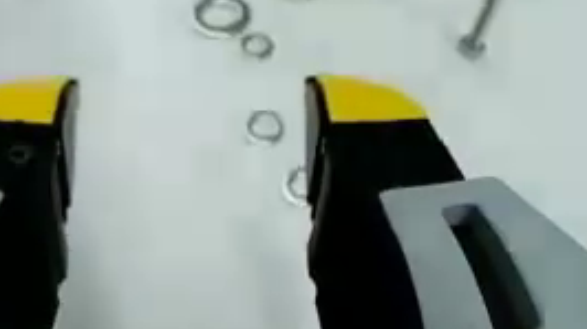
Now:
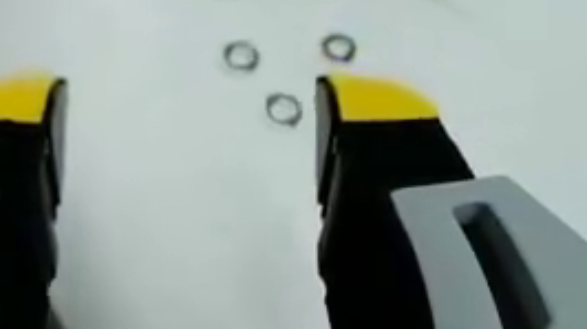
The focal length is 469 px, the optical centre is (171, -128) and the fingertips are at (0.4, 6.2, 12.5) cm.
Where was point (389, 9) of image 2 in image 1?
[428, 74]
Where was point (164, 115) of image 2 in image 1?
[182, 181]
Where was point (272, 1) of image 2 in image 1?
[304, 66]
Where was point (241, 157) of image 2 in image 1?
[258, 229]
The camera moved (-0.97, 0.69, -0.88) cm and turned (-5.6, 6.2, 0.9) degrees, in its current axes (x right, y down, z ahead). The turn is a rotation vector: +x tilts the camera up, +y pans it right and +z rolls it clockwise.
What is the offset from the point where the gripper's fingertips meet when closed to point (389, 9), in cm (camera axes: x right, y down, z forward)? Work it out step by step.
In image 1: (428, 74)
Lens distortion: too large to triangulate
Depth ≈ 23.4 cm
Right of the camera ≈ 12.2 cm
Down from the camera ≈ 7.7 cm
Offset = (right, down, depth) − fingertips = (12.2, 7.7, 23.4) − (0.4, 6.2, 12.5) = (11.8, 1.5, 10.9) cm
Between the fingers? no
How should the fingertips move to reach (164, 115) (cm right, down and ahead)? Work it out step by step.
In image 1: (182, 181)
Lens distortion: too large to triangulate
Depth ≈ 19.0 cm
Right of the camera ≈ -0.3 cm
Down from the camera ≈ 10.9 cm
Offset = (right, down, depth) − fingertips = (-0.3, 10.9, 19.0) − (0.4, 6.2, 12.5) = (-0.7, 4.7, 6.5) cm
Between the fingers? no
